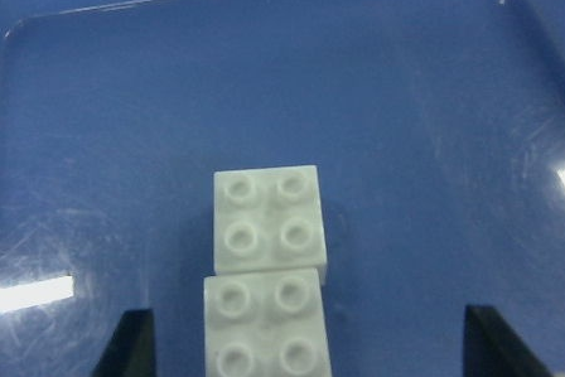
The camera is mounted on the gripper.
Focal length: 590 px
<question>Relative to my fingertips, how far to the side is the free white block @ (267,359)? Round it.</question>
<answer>0.01 m to the left</answer>
